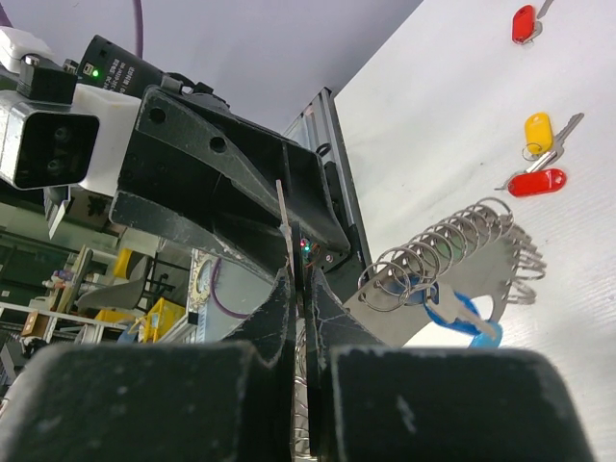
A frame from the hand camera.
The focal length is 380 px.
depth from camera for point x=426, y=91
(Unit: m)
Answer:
Point x=426, y=91 sits about 0.518 m away.
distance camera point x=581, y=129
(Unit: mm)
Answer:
Point x=581, y=129 sits about 335 mm away.
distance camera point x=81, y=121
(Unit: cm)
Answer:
Roughly 18.3 cm from the viewpoint.
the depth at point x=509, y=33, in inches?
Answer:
17.2 in, roughly.
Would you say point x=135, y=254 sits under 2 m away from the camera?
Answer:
no
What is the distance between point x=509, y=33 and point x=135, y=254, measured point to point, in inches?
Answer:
That's roughly 165.6 in.
